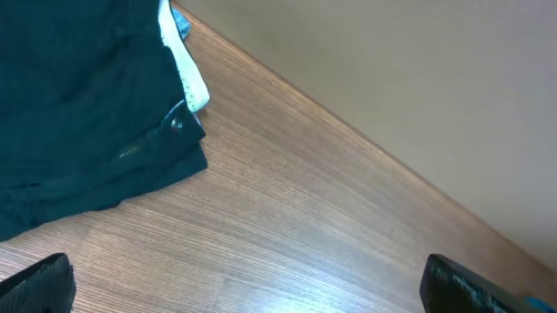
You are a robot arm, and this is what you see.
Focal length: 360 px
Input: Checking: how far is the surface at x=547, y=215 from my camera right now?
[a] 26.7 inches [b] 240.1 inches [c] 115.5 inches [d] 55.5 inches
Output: [a]
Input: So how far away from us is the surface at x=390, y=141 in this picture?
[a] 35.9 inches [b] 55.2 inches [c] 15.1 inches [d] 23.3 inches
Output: [d]
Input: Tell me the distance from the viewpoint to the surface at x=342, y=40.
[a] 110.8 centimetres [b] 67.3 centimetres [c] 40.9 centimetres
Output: [c]
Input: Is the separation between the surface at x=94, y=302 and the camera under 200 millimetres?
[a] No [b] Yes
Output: [a]
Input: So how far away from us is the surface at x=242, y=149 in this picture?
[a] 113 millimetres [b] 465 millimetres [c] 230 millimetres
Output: [b]
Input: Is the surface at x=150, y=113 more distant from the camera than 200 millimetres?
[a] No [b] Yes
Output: [b]
